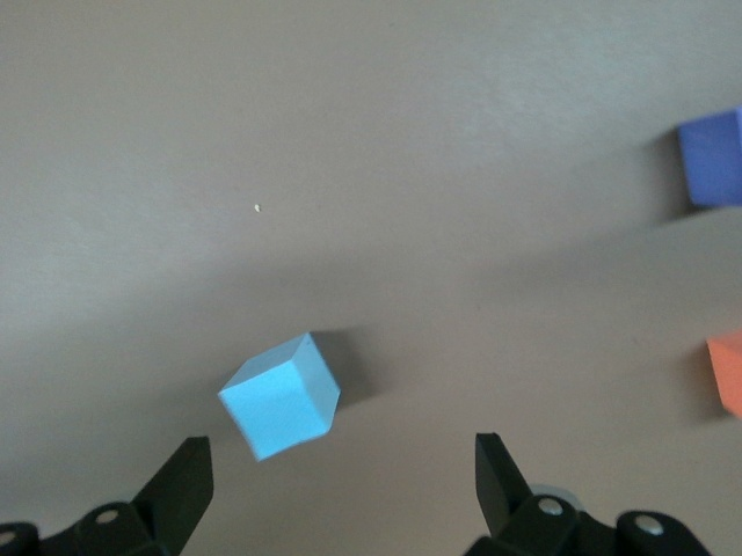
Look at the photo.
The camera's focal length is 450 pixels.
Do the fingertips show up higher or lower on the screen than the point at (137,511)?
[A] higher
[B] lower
A

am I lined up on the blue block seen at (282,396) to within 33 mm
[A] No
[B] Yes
A

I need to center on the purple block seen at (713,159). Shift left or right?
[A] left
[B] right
B

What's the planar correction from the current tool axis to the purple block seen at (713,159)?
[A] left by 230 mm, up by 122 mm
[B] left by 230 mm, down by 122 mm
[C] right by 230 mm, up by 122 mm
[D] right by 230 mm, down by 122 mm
C

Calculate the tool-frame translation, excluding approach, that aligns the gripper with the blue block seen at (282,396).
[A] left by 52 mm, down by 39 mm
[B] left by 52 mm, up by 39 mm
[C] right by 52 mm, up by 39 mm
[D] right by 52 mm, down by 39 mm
A

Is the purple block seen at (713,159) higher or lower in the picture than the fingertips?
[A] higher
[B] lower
A

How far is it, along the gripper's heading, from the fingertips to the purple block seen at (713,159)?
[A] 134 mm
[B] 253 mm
A

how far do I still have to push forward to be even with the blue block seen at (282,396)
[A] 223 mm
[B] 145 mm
B

